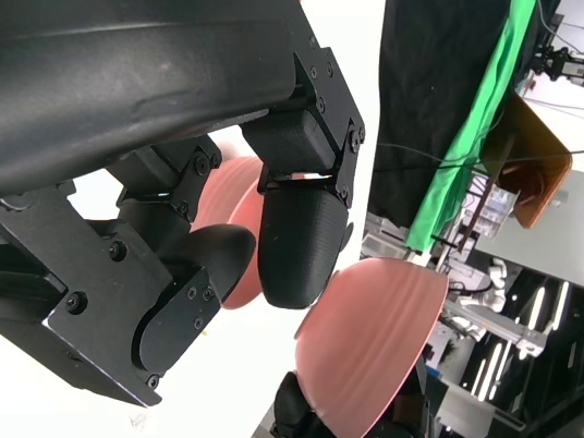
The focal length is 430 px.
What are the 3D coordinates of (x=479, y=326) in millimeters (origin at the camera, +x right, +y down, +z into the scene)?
(1267, 724, 2883)

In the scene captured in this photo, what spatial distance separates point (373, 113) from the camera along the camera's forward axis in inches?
24.09

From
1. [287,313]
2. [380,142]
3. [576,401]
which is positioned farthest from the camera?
[576,401]

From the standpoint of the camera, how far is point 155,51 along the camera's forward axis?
0.206ft

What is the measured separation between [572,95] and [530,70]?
0.55 meters

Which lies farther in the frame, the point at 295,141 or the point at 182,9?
the point at 295,141

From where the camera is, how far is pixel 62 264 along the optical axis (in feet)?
0.24

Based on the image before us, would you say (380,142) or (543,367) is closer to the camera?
(380,142)

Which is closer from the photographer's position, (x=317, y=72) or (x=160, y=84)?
(x=160, y=84)

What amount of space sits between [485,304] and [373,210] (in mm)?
2012

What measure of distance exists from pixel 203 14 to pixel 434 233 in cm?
119.1

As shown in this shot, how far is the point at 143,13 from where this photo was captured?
2.38 inches

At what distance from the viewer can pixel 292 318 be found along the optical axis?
2.196 feet

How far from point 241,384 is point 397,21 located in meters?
0.70

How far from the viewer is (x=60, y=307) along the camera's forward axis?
2.85 inches

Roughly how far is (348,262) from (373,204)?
404 millimetres

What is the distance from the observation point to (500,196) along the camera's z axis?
1.03 metres

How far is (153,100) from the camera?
0.210 feet

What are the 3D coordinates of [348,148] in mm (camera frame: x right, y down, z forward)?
(17, -21, 126)

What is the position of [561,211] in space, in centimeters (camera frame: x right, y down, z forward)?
(106.4, -2.8, 166.3)

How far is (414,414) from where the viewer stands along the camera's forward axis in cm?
22.6

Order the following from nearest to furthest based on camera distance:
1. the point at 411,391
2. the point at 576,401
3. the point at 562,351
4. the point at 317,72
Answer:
the point at 317,72
the point at 411,391
the point at 576,401
the point at 562,351

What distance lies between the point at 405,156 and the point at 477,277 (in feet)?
8.58
